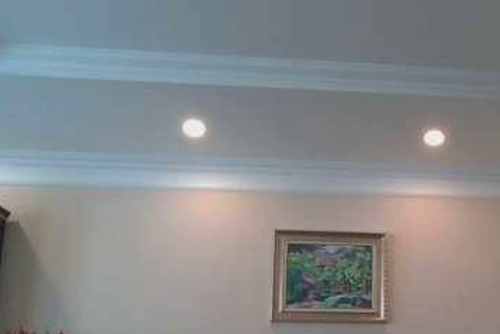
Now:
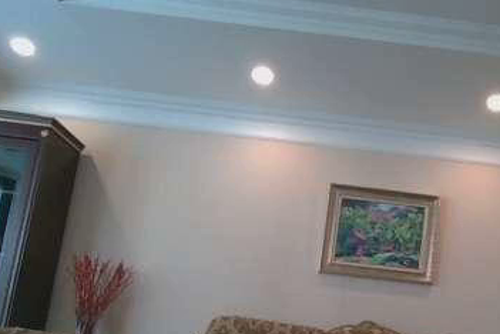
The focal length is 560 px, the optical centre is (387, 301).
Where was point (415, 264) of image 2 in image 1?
[367, 304]
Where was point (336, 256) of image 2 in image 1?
[288, 303]
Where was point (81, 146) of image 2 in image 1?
[7, 213]
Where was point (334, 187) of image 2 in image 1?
[278, 233]
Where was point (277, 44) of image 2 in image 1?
[206, 99]
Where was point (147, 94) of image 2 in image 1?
[74, 154]
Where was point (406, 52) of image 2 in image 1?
[339, 98]
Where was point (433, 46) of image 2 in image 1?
[365, 91]
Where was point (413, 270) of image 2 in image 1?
[366, 310]
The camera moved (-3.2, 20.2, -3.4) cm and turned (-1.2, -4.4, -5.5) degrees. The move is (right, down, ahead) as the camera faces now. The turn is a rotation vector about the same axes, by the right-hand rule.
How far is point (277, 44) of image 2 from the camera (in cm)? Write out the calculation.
Match in image 1: (206, 99)
Lens distortion: small
Corrected for the turn = (206, 99) rotated by (1.2, 4.4, 5.5) degrees = (271, 76)
Disparity in y = 76 − 44 = 32 px
Pixels from centre = 76 − 301 = -225 px
Depth = (focal length × move down − pixels from centre × move ahead) / disparity = (560 × 20.2 − (-225) × (-3.4)) / 32 = (11312 − 765) / 32 = 10547 / 32 = 329.6 cm
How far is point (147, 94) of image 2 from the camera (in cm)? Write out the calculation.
Match in image 1: (74, 154)
Lens distortion: small
Corrected for the turn = (74, 154) rotated by (1.2, 4.4, 5.5) degrees = (142, 121)
Disparity in y = 121 − 94 = 27 px
Pixels from centre = 121 − 301 = -180 px
Depth = (focal length × move down − pixels from centre × move ahead) / disparity = (560 × 20.2 − (-180) × (-3.4)) / 27 = (11312 − 612) / 27 = 10700 / 27 = 396.3 cm
